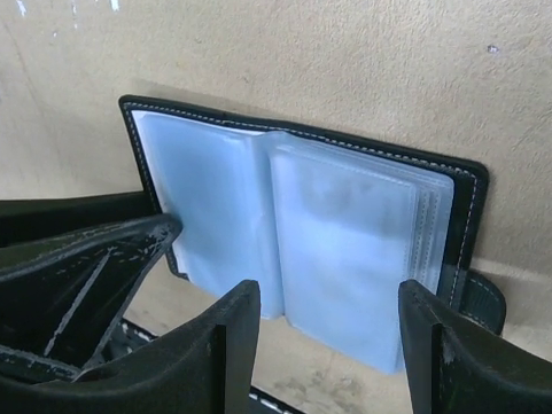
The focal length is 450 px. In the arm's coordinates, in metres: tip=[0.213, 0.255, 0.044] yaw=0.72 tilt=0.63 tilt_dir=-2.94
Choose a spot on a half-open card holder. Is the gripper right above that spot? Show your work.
Half-open card holder: at (328, 217)
Spot straight below the gripper: (363, 253)
Gap right in the image ≈ -0.014 m
Gap up in the image ≈ 0.011 m
Image right, in the arm's axes = (cos(yaw), sin(yaw)) = (cos(0.72), sin(0.72)) = (0.752, 0.659)
Image up, in the arm's axes = (-sin(yaw), cos(yaw)) = (-0.659, 0.752)
Move = gap right × image right + gap up × image up = -0.014 × (0.752, 0.659) + 0.011 × (-0.659, 0.752) = (-0.018, -0.001) m
Goal = tip + move = (0.213, 0.255) + (-0.018, -0.001) = (0.195, 0.254) m
Length of the move = √((-0.018)² + (-0.001)²) = 0.018 m
Lined up (within 0.02 m)? 0.018 < 0.02, so yes
